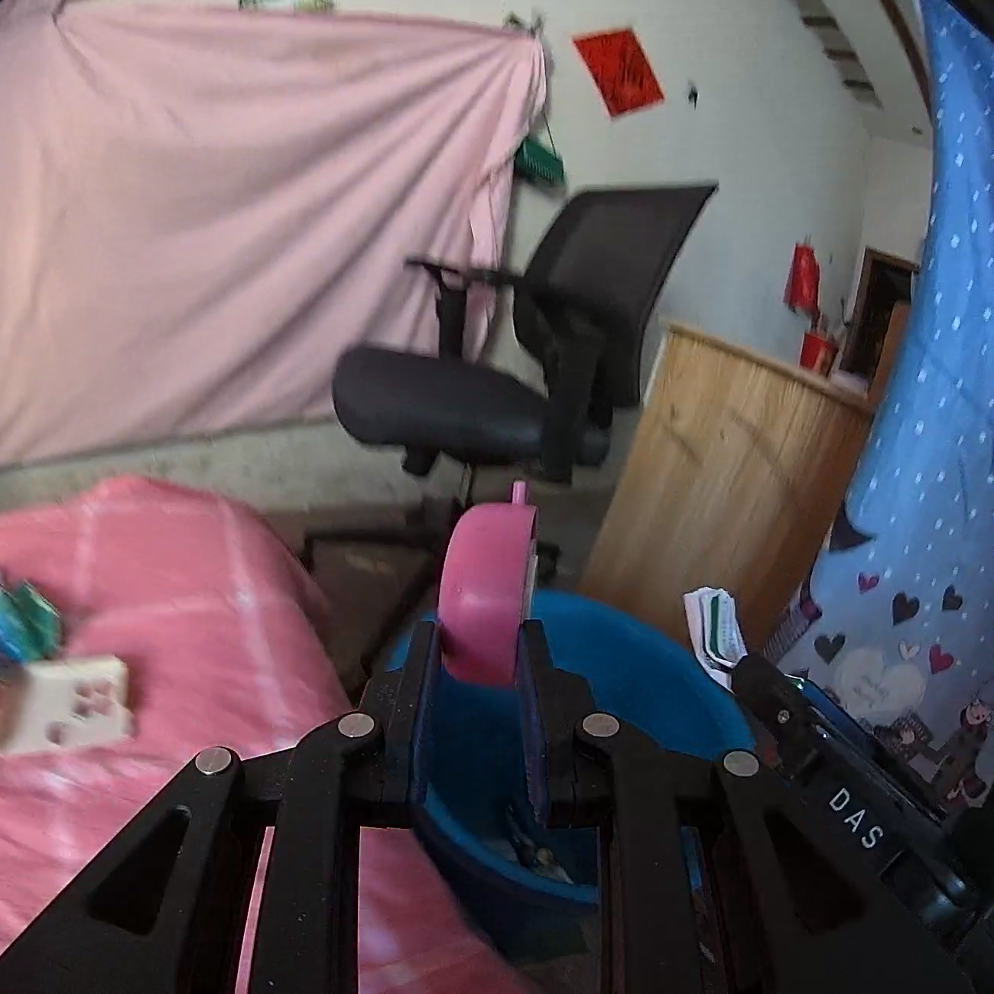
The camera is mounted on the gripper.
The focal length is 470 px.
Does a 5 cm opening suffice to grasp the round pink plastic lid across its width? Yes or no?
yes
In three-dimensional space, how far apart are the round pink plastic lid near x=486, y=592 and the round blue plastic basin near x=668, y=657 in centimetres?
31.6 cm
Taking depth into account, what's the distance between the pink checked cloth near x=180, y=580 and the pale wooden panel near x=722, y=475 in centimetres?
64.7 cm
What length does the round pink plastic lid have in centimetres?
5.1 cm
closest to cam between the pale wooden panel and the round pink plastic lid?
the round pink plastic lid
